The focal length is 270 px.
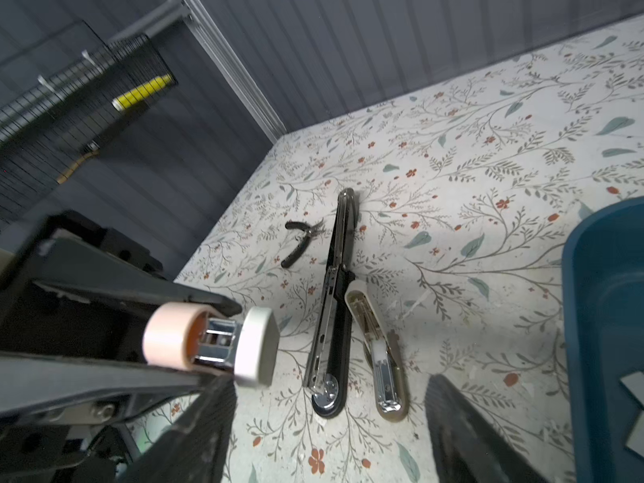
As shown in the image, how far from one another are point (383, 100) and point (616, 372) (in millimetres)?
624

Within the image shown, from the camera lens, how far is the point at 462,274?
0.270 meters

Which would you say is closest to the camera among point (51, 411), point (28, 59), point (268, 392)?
point (51, 411)

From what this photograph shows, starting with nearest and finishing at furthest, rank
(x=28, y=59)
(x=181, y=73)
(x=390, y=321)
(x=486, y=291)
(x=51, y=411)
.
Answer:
(x=51, y=411) < (x=486, y=291) < (x=390, y=321) < (x=28, y=59) < (x=181, y=73)

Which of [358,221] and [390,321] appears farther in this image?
[358,221]

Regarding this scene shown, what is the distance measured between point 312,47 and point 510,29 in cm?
40.2

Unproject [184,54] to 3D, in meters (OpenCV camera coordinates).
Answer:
(-0.345, -0.442, 0.686)

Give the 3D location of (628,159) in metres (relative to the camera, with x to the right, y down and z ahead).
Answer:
(0.290, -0.072, 0.244)

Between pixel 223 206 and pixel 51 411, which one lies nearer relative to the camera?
pixel 51 411

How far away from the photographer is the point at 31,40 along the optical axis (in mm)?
493

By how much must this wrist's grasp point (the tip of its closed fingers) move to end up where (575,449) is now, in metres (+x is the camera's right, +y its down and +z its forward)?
(0.114, 0.041, 0.026)

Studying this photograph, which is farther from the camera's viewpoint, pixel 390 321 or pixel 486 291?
pixel 390 321

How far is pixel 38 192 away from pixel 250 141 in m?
0.486

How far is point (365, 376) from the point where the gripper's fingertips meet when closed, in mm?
191

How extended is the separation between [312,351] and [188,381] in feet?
0.634

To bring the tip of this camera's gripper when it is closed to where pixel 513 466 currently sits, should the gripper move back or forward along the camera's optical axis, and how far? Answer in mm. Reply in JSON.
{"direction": "back", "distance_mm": 37}

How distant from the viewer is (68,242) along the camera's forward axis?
0.392ft

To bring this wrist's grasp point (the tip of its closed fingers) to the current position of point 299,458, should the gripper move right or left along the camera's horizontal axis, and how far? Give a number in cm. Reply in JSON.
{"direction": "left", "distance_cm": 2.3}

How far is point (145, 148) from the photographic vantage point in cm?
63.1

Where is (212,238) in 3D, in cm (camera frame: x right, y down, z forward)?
(-26.2, -0.7, 66.3)

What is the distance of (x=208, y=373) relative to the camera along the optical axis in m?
0.100

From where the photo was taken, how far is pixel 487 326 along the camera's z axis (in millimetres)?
231

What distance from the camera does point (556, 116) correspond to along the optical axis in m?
0.315

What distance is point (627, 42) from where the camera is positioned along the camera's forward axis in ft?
1.046

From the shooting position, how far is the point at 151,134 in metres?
0.640

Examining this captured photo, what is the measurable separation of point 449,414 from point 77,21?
0.822 metres

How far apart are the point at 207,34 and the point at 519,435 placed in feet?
3.033
